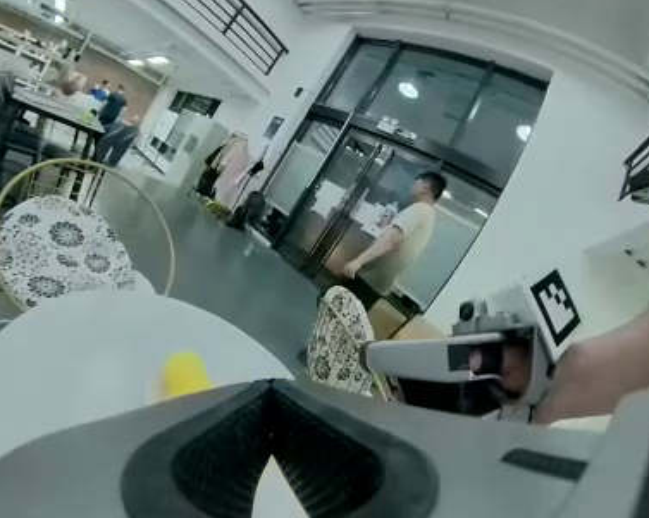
What's the z-distance of point (26,276) from the camera (meters)?

around 0.35 meters

Of point (365,319) and the corn seen at (181,372), which sits deeper in the scene?

point (365,319)

What's the depth to point (489,240) (meters)?

around 2.93 meters

